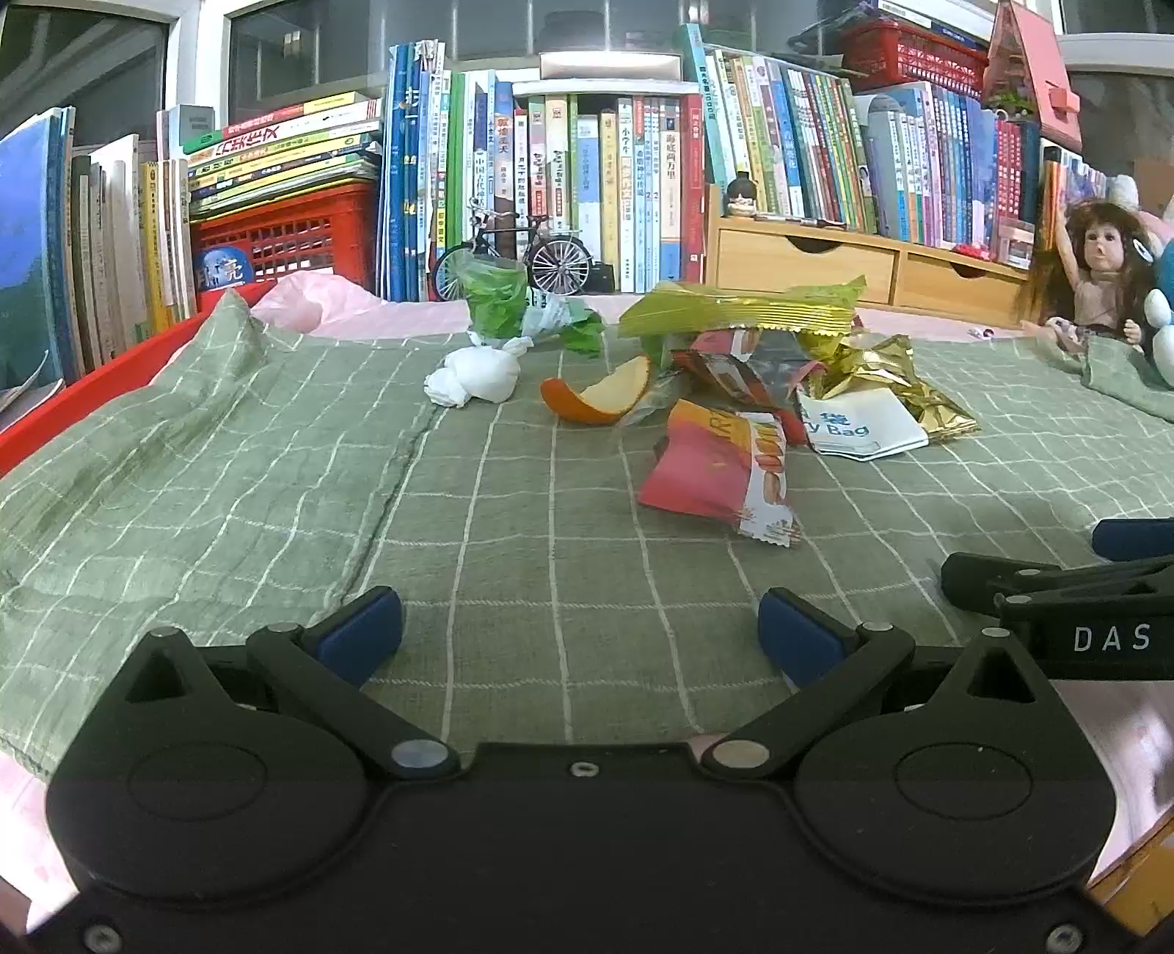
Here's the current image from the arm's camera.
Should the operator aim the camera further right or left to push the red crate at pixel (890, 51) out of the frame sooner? left
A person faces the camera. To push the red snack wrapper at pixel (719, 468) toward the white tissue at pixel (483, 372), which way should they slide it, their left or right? right
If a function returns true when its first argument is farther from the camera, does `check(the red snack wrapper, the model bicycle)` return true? no
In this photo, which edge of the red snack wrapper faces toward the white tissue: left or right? left
